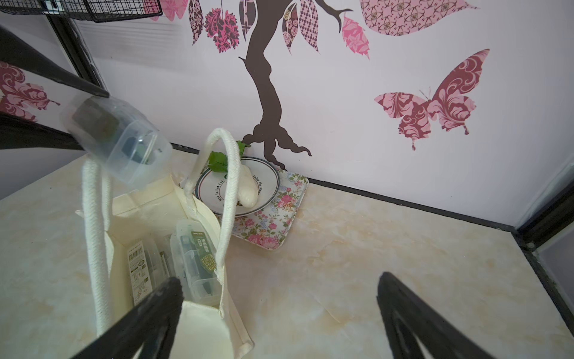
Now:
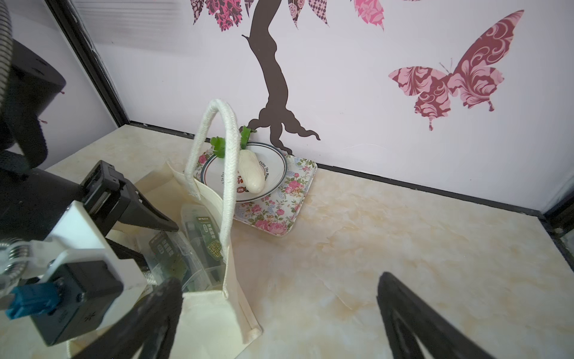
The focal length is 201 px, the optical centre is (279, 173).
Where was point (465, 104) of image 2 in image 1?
[443, 127]
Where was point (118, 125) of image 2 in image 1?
hidden
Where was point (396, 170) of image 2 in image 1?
[383, 186]
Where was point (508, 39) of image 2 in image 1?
[477, 72]
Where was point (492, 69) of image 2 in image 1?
[466, 98]
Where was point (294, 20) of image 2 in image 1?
[288, 46]
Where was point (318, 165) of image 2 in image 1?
[310, 180]
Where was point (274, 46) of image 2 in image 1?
[269, 68]
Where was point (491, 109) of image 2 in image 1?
[467, 133]
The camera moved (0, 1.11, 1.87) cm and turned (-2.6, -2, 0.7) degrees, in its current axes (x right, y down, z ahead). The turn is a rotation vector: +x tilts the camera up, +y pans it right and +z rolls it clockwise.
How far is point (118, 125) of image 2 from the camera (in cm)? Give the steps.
Same point in image 1: hidden, so can't triangulate
Depth by eye ≈ 72.5 cm
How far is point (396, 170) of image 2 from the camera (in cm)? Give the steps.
Same point in image 1: (383, 186)
Lens distortion: small
Without the rotation = (383, 186) rotated by (2.6, 2, -0.7) degrees = (392, 176)
Parallax in y = 176 - 170 = 6 px, too small to triangulate
Depth by eye ≈ 49.7 cm
